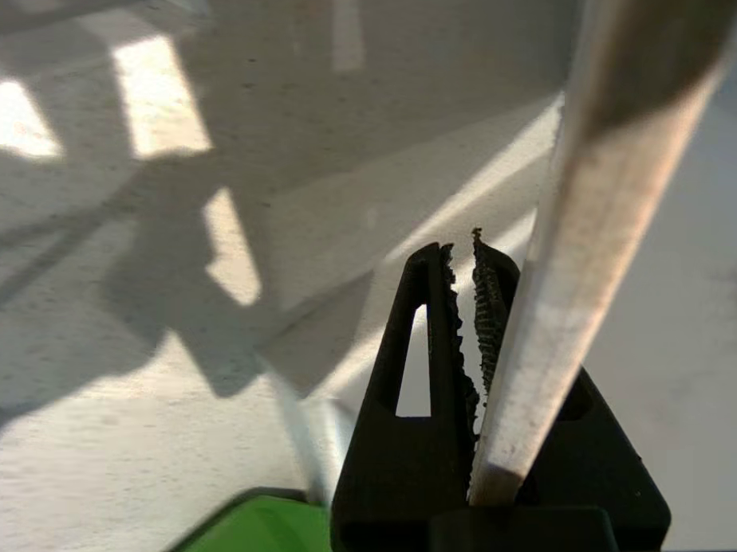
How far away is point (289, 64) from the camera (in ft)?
0.73

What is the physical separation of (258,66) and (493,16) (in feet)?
0.50

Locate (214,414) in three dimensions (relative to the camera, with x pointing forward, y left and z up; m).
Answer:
(0.308, 0.089, -0.081)

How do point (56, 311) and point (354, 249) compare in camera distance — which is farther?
point (354, 249)

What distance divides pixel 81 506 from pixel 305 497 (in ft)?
0.63

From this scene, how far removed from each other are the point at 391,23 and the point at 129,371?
0.20m

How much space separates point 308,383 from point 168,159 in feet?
0.46

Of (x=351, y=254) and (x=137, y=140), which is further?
(x=351, y=254)

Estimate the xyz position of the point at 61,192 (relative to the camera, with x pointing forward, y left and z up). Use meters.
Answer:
(0.191, 0.107, 0.029)

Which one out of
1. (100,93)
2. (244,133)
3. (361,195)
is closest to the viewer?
(100,93)

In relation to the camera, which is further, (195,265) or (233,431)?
(233,431)

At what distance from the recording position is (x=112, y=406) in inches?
10.04

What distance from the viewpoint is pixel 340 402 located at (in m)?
0.30

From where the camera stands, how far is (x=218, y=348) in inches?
11.10

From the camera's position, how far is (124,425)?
0.872 feet

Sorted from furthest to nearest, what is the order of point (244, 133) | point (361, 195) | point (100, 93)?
point (361, 195) > point (244, 133) > point (100, 93)

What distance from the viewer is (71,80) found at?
0.17m

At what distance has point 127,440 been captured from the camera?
27.2 centimetres

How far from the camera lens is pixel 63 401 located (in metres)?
0.23

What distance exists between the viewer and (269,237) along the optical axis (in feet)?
0.87

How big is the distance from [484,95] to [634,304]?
16.4 centimetres

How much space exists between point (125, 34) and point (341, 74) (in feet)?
0.31

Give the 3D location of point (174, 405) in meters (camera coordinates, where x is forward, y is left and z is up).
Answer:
(0.282, 0.102, -0.069)
